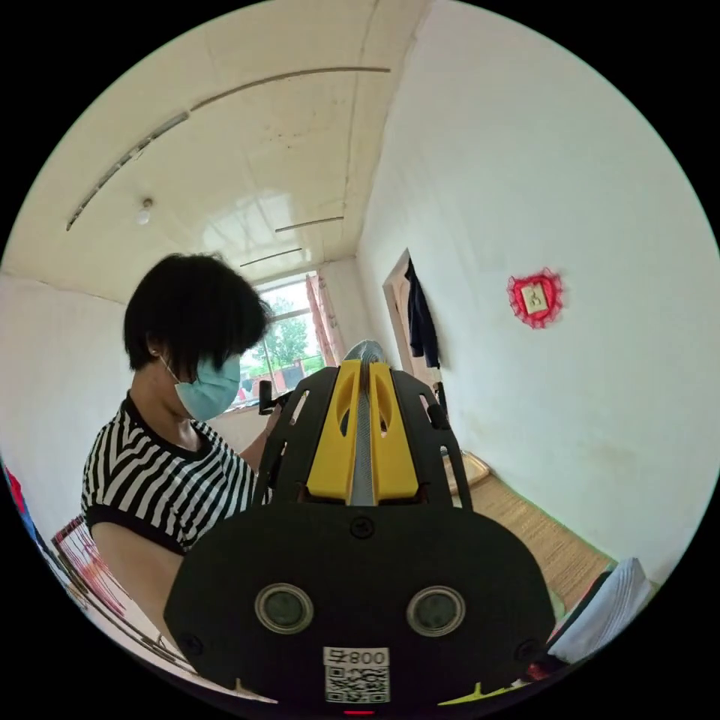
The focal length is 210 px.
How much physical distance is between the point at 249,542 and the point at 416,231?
6.464 ft

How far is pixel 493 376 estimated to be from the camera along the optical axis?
3.728ft

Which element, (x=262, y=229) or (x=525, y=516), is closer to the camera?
(x=525, y=516)

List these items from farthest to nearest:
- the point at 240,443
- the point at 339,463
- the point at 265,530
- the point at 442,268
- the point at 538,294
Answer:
the point at 240,443, the point at 442,268, the point at 538,294, the point at 339,463, the point at 265,530

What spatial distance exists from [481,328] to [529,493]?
1.044 metres

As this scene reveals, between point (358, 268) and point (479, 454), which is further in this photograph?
point (358, 268)

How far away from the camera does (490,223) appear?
80.0 centimetres

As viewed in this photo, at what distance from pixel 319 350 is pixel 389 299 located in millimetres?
1860

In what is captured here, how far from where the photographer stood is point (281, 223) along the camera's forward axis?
2339mm

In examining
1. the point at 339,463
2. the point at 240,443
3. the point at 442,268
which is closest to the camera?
the point at 339,463

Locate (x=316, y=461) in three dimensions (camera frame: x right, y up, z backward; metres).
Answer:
(-0.016, -0.032, -0.066)

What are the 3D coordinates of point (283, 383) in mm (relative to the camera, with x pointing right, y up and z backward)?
(-1606, -339, -4080)

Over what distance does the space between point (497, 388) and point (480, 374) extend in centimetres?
17.2

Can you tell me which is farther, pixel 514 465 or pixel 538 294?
pixel 514 465

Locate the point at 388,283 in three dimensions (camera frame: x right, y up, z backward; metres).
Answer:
(0.355, 1.160, -2.782)

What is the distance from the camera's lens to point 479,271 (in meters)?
1.015

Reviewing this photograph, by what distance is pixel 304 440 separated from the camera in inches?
2.85

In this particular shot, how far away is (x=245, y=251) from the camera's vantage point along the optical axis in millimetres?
2690

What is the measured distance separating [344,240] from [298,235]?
857 mm

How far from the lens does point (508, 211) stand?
65.7 centimetres

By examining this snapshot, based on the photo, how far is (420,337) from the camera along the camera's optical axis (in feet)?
6.087

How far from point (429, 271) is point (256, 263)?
304.5 cm

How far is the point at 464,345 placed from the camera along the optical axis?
4.497ft
